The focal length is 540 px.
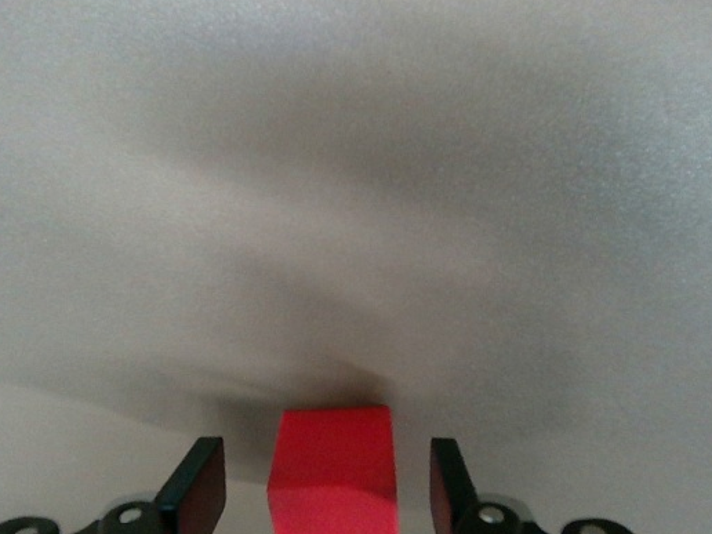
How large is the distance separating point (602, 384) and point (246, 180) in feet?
0.409

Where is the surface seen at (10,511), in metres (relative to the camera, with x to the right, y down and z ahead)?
(-0.129, 0.091, 0.196)

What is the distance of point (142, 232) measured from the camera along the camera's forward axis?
0.154m

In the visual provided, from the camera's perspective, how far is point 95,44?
0.136m

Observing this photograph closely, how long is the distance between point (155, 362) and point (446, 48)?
126 millimetres

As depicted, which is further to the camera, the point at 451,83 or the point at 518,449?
the point at 518,449

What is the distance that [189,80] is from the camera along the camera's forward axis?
13.8cm

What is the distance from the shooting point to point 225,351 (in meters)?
0.167

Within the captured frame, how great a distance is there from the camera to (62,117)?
143 mm

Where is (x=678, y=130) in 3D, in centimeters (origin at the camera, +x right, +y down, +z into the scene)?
(8.3, -3.5, 13.7)

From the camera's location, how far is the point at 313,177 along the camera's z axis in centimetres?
14.6

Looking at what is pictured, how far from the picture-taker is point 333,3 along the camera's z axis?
5.12 inches

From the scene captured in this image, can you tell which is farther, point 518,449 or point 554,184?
point 518,449

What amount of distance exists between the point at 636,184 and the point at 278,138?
9.6 centimetres

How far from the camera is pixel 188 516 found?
124mm

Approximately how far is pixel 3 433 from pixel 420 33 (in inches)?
7.34

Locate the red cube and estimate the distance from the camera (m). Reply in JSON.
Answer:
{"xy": [335, 489], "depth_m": 0.137}

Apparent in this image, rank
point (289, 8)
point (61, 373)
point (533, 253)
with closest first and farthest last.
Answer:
point (289, 8), point (533, 253), point (61, 373)
